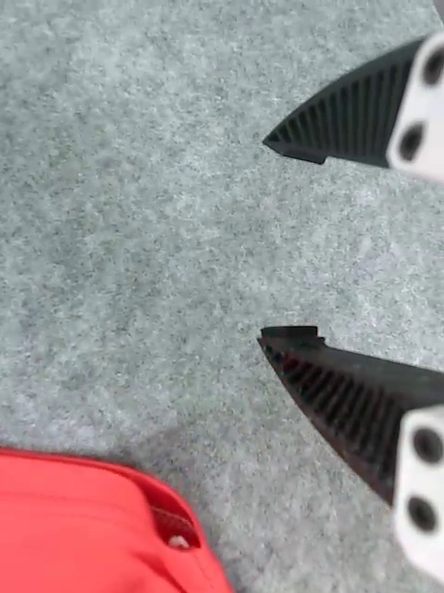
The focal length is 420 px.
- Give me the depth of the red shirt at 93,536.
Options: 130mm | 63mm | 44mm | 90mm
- 130mm
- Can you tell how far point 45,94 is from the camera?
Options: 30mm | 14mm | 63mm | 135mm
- 135mm
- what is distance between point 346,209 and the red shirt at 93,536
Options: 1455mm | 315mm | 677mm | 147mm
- 147mm
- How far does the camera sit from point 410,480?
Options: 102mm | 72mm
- 72mm
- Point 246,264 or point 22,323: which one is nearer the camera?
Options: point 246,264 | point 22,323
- point 22,323
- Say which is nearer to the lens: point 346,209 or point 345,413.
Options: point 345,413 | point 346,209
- point 345,413
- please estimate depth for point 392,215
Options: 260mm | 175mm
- 175mm
